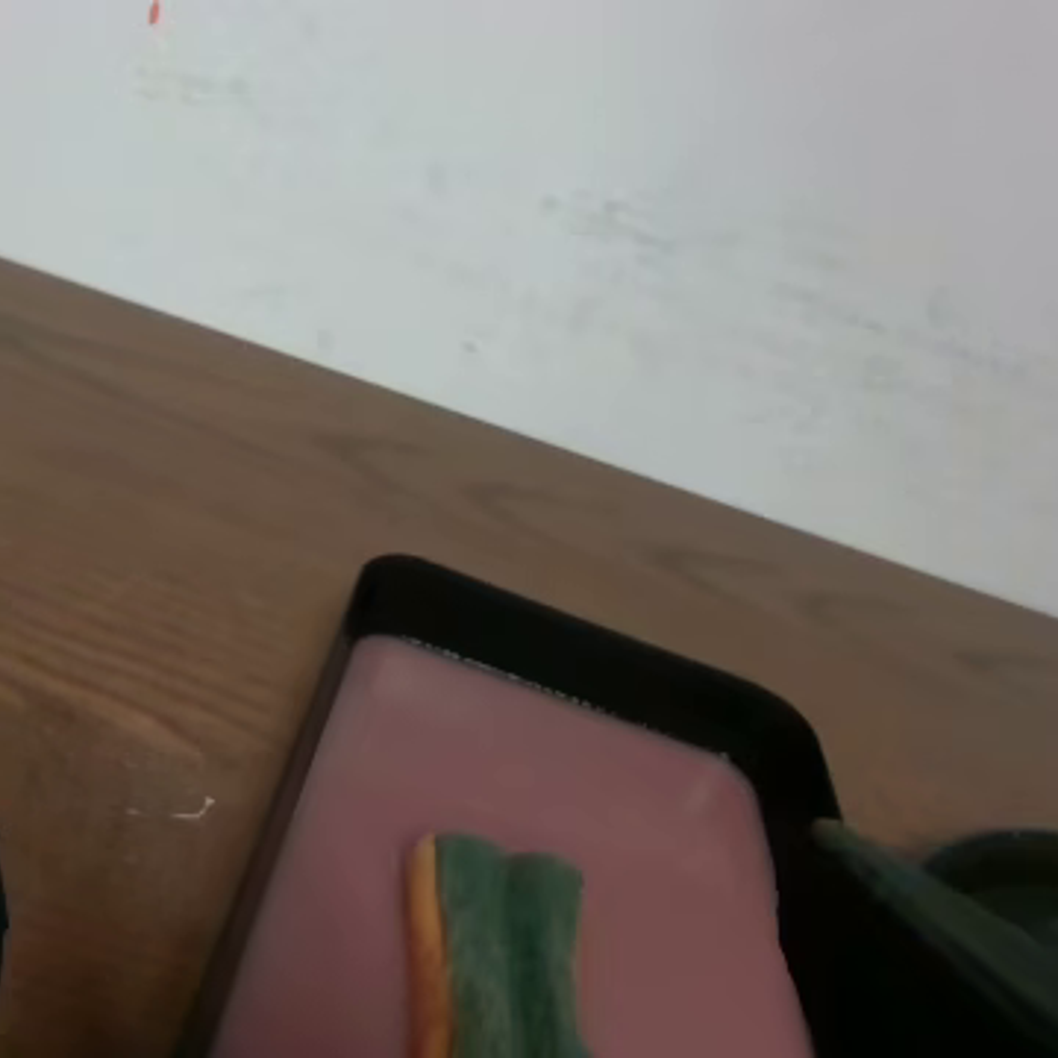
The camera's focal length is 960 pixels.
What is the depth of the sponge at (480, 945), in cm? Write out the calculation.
True span ≈ 4.8 cm
Opposite edges: (410, 947), (577, 943)
Span in pixels = √((577 - 410)² + (947 - 943)²) = 167 px
Depth = focal length · true span / span in pixels = 960 · 4.8 / 167 = 27.6 cm
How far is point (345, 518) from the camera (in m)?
0.474
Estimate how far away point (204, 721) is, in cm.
33.4
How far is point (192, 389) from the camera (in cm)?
53.5
